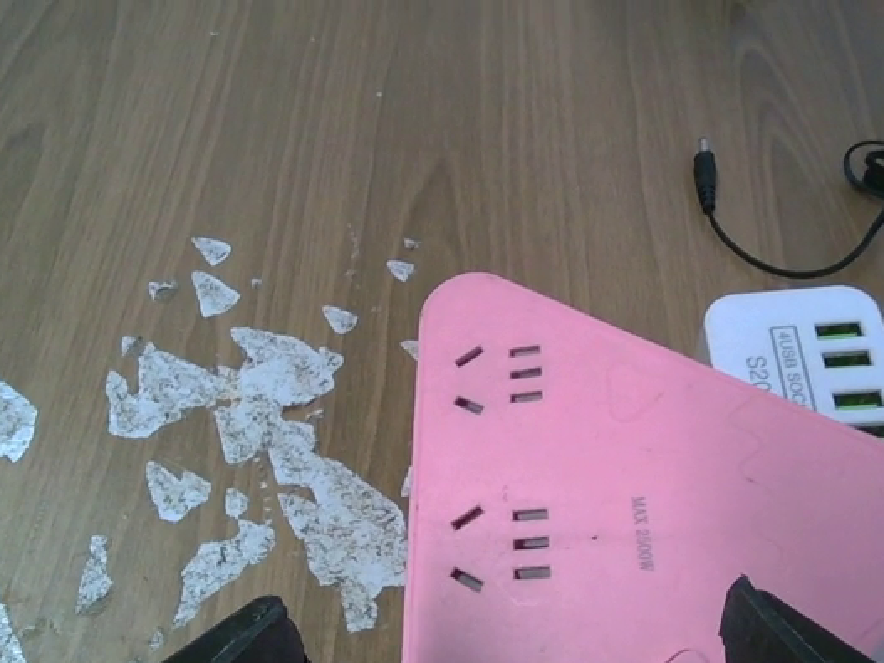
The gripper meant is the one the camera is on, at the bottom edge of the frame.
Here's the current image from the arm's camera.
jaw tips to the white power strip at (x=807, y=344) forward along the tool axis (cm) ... 9.9
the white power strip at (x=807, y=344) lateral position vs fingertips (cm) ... right: 8.2
